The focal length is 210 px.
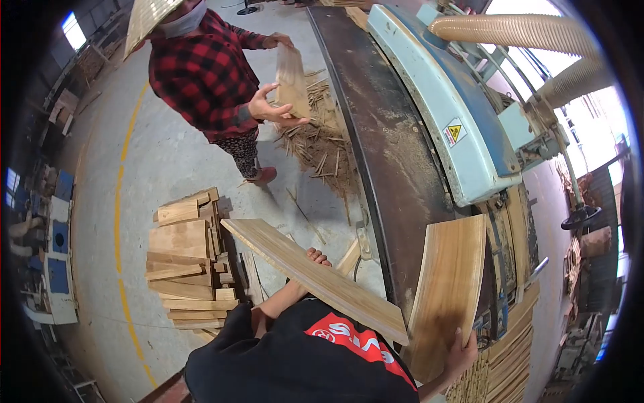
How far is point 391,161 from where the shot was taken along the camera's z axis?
2.221ft

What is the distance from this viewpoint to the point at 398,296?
567 mm

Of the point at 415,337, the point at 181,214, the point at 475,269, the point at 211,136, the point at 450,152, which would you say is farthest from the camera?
the point at 181,214

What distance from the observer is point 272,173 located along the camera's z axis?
61.15 inches

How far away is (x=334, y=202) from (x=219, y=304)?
3.494 feet

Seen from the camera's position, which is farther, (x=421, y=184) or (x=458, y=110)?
(x=421, y=184)

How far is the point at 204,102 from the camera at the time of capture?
49.3 cm

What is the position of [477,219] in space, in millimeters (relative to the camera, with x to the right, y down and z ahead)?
(422, 36, 436)

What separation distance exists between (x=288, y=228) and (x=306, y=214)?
0.171 metres

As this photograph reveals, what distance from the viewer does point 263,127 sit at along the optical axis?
1.652 meters

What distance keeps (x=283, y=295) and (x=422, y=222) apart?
487 millimetres

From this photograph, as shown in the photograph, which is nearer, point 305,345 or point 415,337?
point 305,345

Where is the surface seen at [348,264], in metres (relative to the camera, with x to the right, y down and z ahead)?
(0.189, 0.407, 1.382)

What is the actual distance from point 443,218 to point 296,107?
0.597 metres

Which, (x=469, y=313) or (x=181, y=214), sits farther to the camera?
(x=181, y=214)

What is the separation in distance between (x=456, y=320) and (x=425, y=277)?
0.611 ft

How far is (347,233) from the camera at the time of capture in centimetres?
150.5

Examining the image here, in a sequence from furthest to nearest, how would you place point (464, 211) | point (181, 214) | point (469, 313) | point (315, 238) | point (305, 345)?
point (315, 238) > point (181, 214) > point (464, 211) > point (469, 313) > point (305, 345)

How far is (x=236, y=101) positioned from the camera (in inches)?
24.78

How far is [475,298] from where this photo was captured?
1.186 feet

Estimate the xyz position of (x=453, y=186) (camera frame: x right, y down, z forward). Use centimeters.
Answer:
(46.0, -6.7, 60.7)

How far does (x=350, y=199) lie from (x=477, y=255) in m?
1.183

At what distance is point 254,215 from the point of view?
1481 mm
